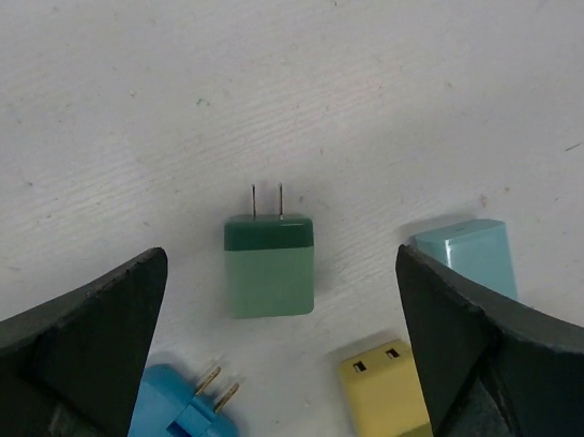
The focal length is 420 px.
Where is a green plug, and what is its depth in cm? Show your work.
Location: (269, 249)
Edges: (225, 253), (313, 248)
Span in the image = √((313 − 225)² + (253 − 248)²) = 88 px
Physical span ≈ 3.9 cm
Distance from the camera = focal length × physical span / span in the image = 420 × 3.9 / 88 = 18.6 cm
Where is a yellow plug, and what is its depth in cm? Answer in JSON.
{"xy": [380, 382], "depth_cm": 19.5}
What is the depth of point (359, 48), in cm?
21.8
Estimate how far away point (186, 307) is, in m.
0.206
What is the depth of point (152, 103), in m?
0.203
